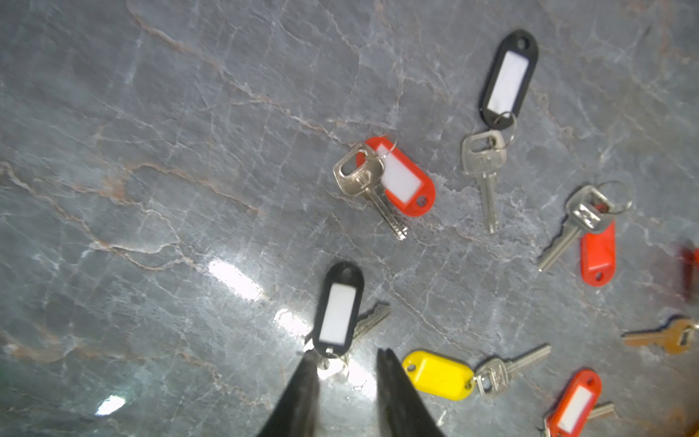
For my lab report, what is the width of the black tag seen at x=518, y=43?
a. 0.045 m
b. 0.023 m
b
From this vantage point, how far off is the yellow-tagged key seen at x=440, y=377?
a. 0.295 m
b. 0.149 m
b
